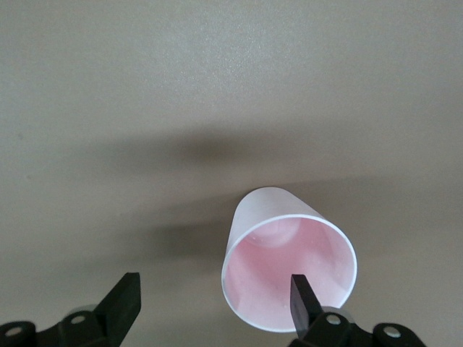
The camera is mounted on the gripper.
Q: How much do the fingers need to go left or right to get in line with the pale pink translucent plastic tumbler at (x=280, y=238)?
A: right 4.9 cm
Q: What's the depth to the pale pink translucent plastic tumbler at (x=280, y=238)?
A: approximately 23.7 cm
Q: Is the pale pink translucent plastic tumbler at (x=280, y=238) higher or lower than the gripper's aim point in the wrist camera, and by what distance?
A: up 0.3 cm
